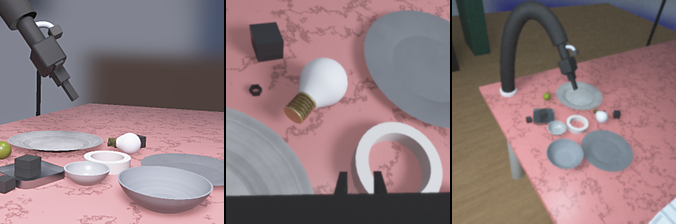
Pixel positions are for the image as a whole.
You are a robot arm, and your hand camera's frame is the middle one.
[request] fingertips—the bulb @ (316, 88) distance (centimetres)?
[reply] ~16.4 cm
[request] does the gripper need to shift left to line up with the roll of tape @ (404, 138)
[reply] nope
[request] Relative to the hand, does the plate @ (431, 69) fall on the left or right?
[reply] right
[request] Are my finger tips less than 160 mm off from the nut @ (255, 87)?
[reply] nope
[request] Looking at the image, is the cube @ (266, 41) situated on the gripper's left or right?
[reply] left
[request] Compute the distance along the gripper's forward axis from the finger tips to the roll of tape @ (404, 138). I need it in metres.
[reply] ~0.177 m
